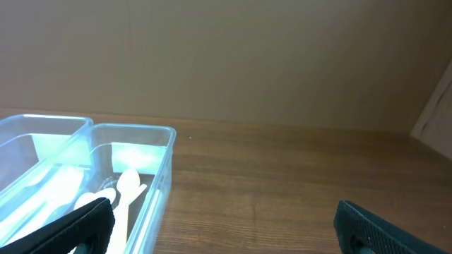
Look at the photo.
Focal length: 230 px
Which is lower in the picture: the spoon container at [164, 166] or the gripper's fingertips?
The gripper's fingertips.
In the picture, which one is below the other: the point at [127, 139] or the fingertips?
The fingertips.
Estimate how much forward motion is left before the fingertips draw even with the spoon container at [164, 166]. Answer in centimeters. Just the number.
15.7
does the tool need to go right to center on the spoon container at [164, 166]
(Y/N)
N.
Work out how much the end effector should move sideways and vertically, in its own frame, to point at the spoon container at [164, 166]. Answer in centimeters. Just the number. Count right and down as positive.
[-7.2, 8.6]
